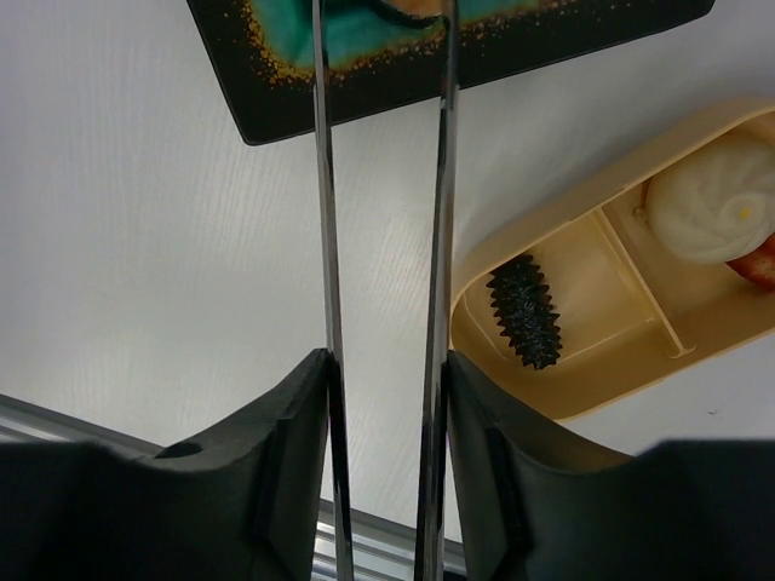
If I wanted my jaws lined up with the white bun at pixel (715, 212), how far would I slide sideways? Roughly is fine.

right by 14 centimetres

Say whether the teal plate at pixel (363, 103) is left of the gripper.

yes

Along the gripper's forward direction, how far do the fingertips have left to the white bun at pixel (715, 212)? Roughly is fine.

approximately 8 centimetres

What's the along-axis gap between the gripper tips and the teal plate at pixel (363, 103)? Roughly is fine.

approximately 12 centimetres

